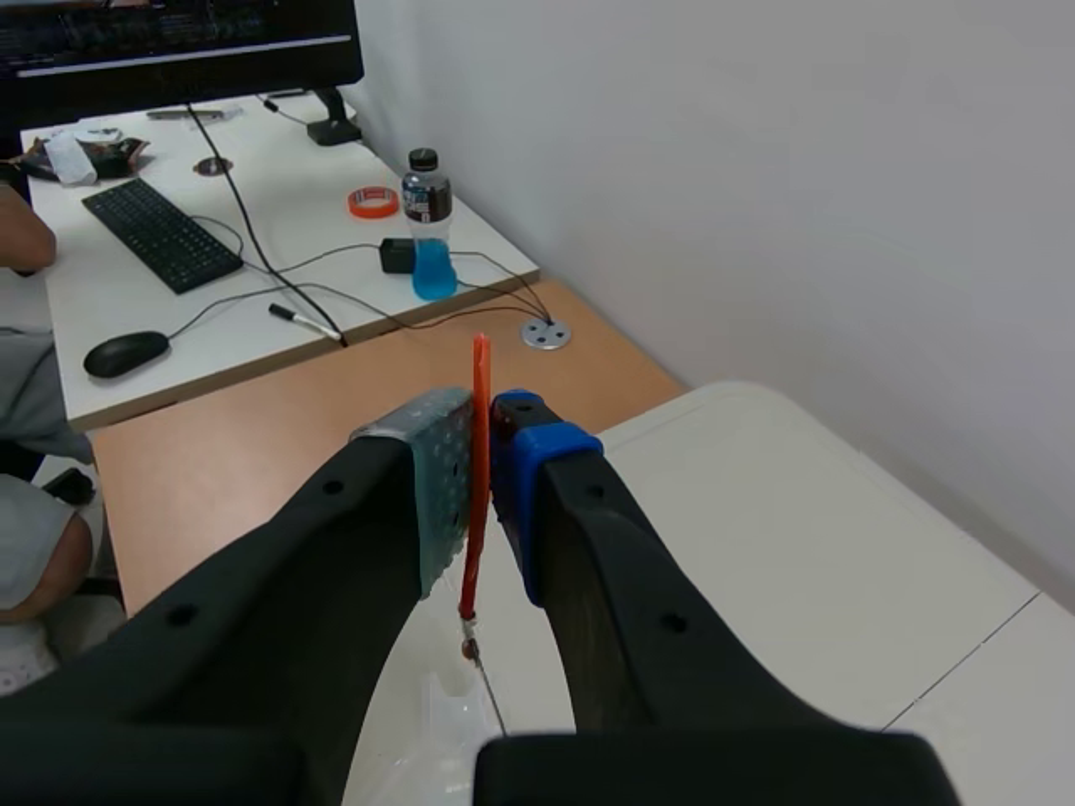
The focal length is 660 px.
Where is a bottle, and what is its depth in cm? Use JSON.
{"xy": [427, 188], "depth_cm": 88.3}
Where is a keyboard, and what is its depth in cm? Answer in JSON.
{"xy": [180, 252], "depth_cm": 103.7}
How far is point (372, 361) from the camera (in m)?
0.904
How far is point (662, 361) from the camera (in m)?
0.922
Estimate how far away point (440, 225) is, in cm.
94.2
